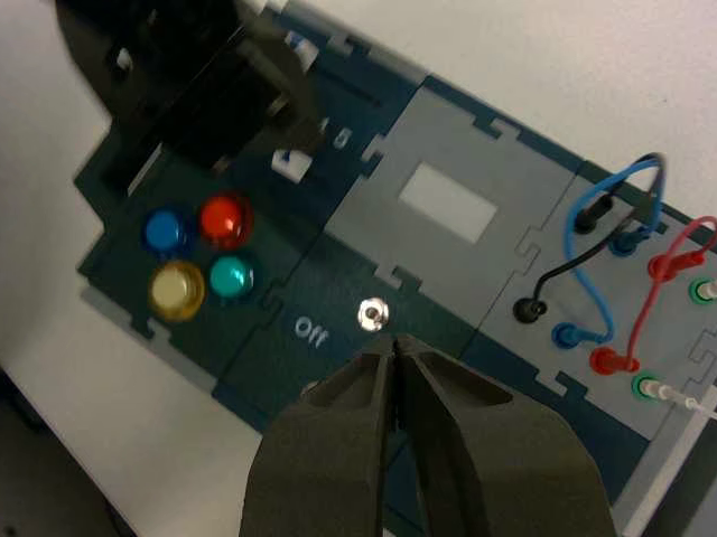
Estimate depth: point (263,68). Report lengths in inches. 5.0 inches
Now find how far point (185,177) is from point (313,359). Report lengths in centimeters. 12.9 centimeters
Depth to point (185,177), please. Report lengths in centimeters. 27.7 centimeters
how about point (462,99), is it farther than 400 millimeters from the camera no
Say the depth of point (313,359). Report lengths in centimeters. 25.4 centimeters
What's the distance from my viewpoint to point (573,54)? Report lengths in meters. 0.351 meters
